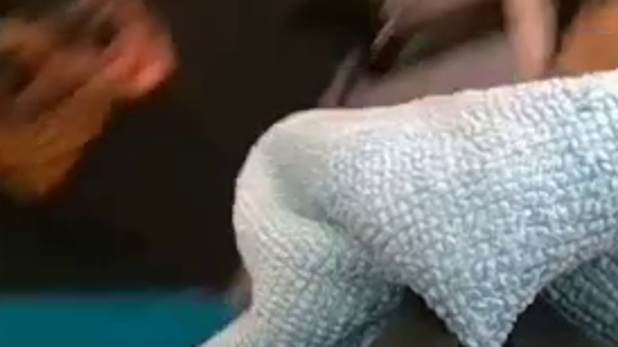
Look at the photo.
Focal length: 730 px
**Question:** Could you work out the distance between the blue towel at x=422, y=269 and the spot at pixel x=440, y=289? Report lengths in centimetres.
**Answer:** 0.3 centimeters

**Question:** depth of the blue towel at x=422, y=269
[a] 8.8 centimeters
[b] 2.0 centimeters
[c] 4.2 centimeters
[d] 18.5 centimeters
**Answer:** [a]

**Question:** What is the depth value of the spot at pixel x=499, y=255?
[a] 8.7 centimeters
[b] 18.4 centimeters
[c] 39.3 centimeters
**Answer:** [a]

